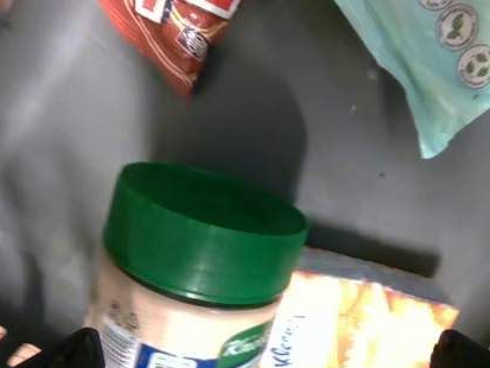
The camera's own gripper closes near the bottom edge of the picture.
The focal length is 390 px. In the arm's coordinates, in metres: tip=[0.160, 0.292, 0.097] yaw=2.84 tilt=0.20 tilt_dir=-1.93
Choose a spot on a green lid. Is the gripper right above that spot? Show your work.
Green lid: pixel (205, 235)
Where the gripper would land: (261, 309)
Gap right in the picture: about -0.015 m
Gap up in the picture: about 0.025 m
Picture right, in the arm's axes = (cos(yaw), sin(yaw)) = (cos(2.84), sin(2.84)) = (-0.955, 0.297)
Picture up, in the arm's axes = (-sin(yaw), cos(yaw)) = (-0.297, -0.955)
Move = gap right * picture right + gap up * picture up = -0.015 * (-0.955, 0.297) + 0.025 * (-0.297, -0.955) = (0.007, -0.028) m
Goal = tip + move = (0.160, 0.292) + (0.007, -0.028) = (0.167, 0.264) m
Length of the move = sqrt(0.007^2 + (-0.028)^2) = 0.029 m
Lined up (within 0.02 m)? 0.029 >= 0.02, so no
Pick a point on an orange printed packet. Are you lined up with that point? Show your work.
Orange printed packet: pixel (366, 313)
Where the gripper would land: (261, 309)
Gap right in the picture: about 0.042 m
Gap up in the picture: about -0.020 m
Picture right, in the arm's axes = (cos(yaw), sin(yaw)) = (cos(2.84), sin(2.84)) = (-0.955, 0.297)
Picture up, in the arm's axes = (-sin(yaw), cos(yaw)) = (-0.297, -0.955)
Move = gap right * picture right + gap up * picture up = 0.042 * (-0.955, 0.297) + (-0.020) * (-0.297, -0.955) = (-0.034, 0.032) m
Goal = tip + move = (0.160, 0.292) + (-0.034, 0.032) = (0.126, 0.324) m
Length of the move = sqrt((-0.034)^2 + 0.032^2) = 0.047 m
Lined up (within 0.02 m)? 0.047 >= 0.02, so no
